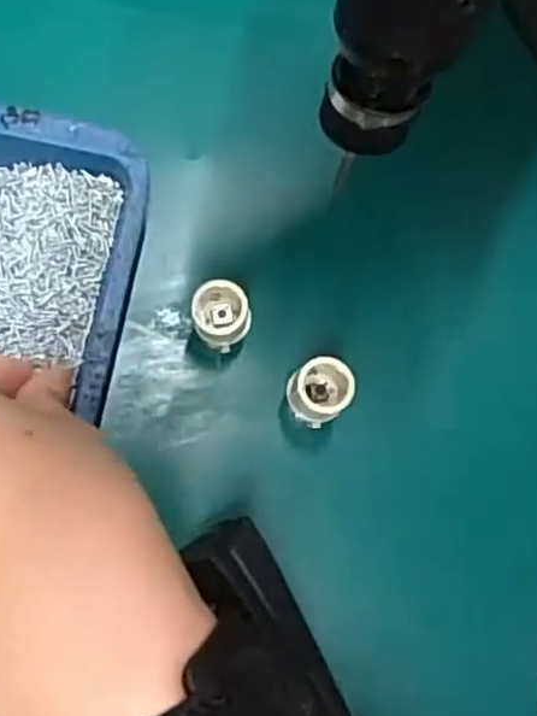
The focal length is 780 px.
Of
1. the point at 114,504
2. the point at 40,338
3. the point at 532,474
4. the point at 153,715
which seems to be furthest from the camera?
the point at 532,474

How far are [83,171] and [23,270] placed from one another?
44 mm

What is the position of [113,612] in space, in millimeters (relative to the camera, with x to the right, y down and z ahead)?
(-35, 57, 173)

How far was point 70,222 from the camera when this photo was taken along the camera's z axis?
0.29 metres

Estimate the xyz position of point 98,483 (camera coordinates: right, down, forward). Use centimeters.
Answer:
(-4.2, 3.1, 19.1)

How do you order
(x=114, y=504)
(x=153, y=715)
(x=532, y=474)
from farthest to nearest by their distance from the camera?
1. (x=532, y=474)
2. (x=114, y=504)
3. (x=153, y=715)

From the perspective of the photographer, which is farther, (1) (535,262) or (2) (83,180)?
(1) (535,262)

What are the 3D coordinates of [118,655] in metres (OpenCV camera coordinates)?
(-0.033, 0.065, 0.169)

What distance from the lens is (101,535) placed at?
0.18m

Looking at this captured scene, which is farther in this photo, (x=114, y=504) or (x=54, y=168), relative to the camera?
(x=54, y=168)

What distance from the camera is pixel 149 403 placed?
293 mm

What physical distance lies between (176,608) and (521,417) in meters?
0.19

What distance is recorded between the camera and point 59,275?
0.28 metres

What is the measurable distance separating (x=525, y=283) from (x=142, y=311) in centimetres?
15.2

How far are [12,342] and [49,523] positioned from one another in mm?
116

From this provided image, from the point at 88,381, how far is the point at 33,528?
91 millimetres

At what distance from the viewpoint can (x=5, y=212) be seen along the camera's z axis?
291mm

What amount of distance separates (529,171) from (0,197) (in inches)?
8.08

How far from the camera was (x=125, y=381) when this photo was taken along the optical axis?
292mm

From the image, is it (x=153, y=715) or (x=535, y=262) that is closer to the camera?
(x=153, y=715)

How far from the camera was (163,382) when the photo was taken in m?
0.29

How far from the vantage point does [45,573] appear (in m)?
0.17

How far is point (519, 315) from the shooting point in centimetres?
32.5
